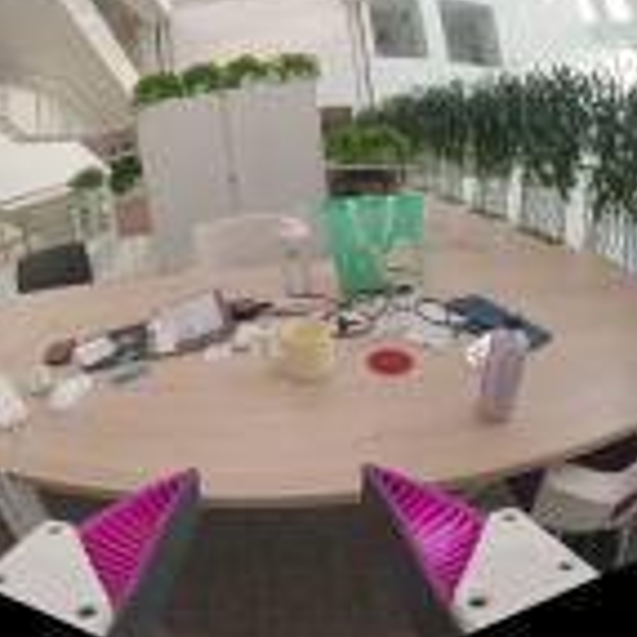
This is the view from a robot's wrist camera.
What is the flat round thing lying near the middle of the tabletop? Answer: A red disc, perhaps a coaster
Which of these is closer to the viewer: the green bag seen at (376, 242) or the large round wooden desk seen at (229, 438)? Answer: The large round wooden desk, I think.
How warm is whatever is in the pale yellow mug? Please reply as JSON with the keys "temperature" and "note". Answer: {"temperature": null, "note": "The photo can't show how warm the mug's contents are, or whether there is anything in it."}
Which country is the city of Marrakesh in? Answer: Morocco
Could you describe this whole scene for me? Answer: A large wood-topped table in a bright indoor space holds a mug, bottles, a shopping bag, cables and various small items. Behind it are pale cabinets topped with plants and a row of tall greenery. Two gripper fingers with magenta ribbed inner faces reach in from the bottom of the view.
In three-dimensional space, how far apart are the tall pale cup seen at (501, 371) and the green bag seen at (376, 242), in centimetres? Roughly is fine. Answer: Best guess: 57 centimeters.
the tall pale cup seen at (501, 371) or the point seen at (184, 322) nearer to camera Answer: It looks like the tall pale cup is nearer.
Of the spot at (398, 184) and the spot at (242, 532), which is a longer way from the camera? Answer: The spot at (398, 184) is further away.
